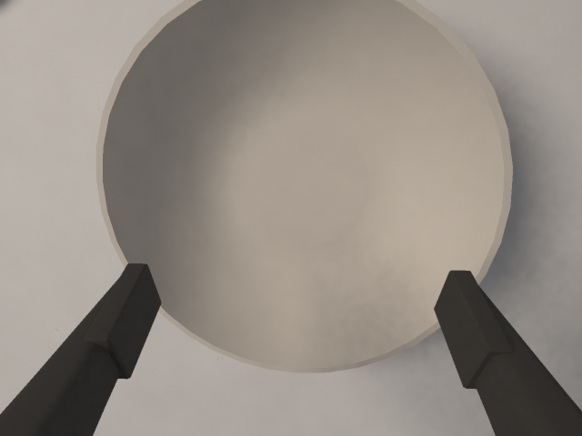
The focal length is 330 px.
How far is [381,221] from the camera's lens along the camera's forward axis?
0.175m

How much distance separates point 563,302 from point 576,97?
107 millimetres

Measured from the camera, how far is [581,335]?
7.36 inches

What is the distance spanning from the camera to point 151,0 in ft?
0.521

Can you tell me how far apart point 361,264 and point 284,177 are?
63 mm

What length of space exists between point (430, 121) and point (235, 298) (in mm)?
132

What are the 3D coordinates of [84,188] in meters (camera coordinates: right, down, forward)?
(-0.121, -0.017, 0.196)

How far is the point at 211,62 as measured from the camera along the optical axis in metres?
0.146

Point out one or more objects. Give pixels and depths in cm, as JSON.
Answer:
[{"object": "bowl", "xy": [304, 174], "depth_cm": 17.3}]

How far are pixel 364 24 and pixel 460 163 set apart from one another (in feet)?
0.226

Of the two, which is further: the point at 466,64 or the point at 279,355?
the point at 279,355

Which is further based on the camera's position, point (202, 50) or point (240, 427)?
point (240, 427)

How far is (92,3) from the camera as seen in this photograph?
162 mm

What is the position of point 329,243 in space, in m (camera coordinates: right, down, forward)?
(0.021, 0.014, 0.184)

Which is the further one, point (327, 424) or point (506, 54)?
point (327, 424)

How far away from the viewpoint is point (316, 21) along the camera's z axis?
0.435 feet

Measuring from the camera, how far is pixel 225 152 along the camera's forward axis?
17.4 centimetres

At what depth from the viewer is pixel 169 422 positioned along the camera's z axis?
251mm
